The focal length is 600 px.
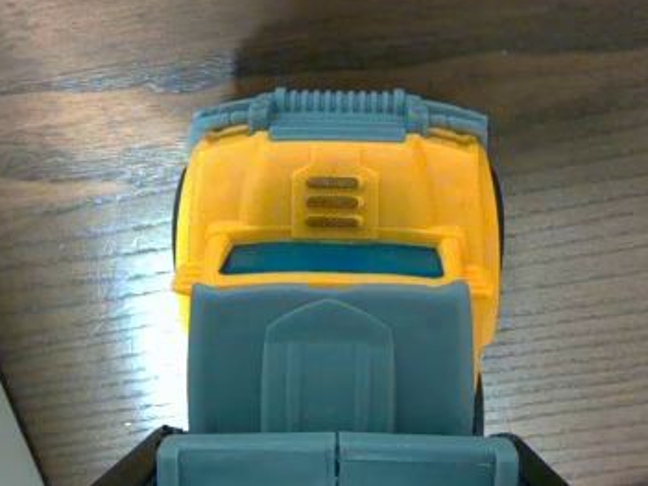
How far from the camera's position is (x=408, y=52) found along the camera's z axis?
131 mm

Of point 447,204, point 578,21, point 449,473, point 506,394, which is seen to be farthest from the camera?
point 506,394

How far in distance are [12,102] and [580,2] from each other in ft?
0.417

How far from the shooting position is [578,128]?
135mm

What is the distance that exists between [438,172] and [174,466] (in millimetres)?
58

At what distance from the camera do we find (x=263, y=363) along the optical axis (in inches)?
3.08

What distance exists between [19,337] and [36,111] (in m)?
0.059

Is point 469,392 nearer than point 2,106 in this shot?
Yes

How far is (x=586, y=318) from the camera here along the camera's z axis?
0.148 meters

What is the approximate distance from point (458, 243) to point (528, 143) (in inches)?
2.28

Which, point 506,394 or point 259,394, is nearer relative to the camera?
point 259,394

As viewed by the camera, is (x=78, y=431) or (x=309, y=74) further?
(x=78, y=431)

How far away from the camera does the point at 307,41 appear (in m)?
0.131

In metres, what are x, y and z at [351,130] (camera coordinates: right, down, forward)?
(0.005, -0.018, 0.097)

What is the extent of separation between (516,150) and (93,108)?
9.7cm

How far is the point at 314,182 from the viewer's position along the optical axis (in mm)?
92

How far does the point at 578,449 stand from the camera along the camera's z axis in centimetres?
15.9

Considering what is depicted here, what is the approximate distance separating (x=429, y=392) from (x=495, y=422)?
9.0cm

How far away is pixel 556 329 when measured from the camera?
0.489ft

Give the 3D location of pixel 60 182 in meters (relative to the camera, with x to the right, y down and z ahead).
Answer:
(-0.062, -0.014, 0.142)

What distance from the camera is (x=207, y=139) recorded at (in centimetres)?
10.1

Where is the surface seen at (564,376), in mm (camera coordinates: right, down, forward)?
(62, 34, 153)

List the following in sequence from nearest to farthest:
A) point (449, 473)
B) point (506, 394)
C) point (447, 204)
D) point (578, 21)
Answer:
point (449, 473) → point (447, 204) → point (578, 21) → point (506, 394)
